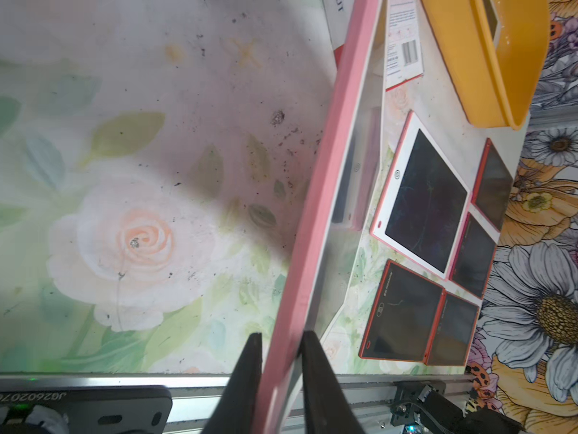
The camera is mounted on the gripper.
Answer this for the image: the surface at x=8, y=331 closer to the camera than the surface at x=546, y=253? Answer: Yep
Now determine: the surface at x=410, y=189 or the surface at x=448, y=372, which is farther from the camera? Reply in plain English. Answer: Between the surface at x=410, y=189 and the surface at x=448, y=372, the more distant from the lens is the surface at x=448, y=372.
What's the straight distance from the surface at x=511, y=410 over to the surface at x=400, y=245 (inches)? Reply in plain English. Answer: The real-world distance between the surface at x=511, y=410 and the surface at x=400, y=245 is approximately 23.8 in.
